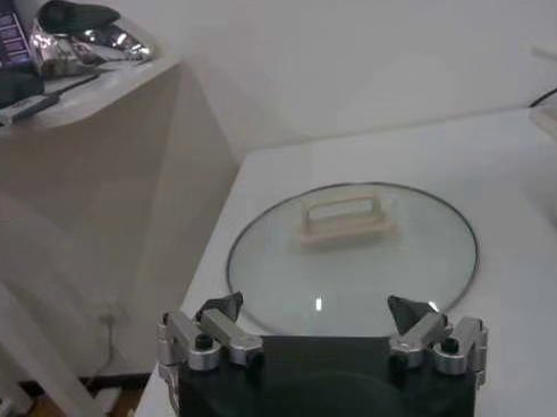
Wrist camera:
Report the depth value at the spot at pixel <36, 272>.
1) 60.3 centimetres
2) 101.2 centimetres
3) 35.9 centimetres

2)

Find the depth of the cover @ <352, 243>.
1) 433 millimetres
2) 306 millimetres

1)

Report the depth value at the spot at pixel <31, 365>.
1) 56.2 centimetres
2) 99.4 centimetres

2)

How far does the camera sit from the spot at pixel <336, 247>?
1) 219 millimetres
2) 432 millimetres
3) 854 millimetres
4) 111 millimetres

2)

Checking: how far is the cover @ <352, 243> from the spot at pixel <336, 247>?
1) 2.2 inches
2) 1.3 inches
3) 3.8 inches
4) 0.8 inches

4)

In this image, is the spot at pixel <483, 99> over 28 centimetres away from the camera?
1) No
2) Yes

2)

